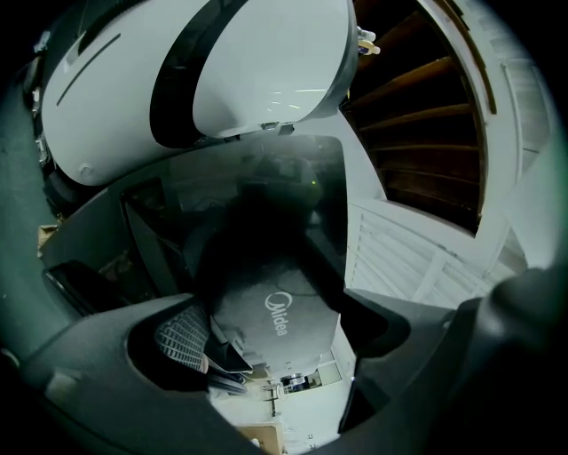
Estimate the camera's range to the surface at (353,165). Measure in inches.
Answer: 58
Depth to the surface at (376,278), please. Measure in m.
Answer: 2.28
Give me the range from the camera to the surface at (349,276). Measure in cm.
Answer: 338
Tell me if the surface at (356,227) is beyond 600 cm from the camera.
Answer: no
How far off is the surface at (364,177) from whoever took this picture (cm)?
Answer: 157
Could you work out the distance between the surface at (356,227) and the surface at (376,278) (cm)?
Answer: 116
